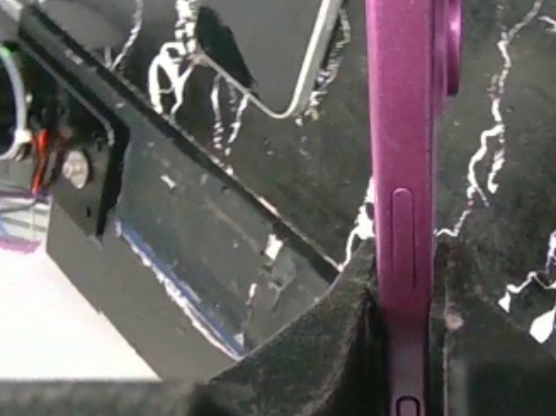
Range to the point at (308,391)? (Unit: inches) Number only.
3.0

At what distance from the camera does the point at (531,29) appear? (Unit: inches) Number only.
8.2

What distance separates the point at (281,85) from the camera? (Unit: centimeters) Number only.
28.9

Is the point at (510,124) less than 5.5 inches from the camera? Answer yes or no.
no

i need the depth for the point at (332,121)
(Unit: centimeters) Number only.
27.7

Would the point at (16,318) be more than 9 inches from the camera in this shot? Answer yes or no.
yes

